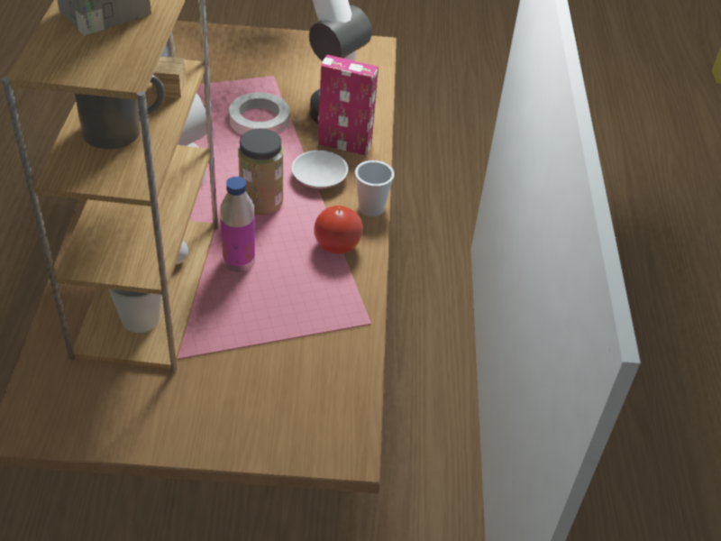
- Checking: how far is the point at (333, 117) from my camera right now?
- It's about 1.75 m away.
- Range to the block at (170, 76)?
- Roughly 1.30 m.
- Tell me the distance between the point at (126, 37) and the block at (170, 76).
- ~0.16 m
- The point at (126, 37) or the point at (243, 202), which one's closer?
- I'd say the point at (126, 37).
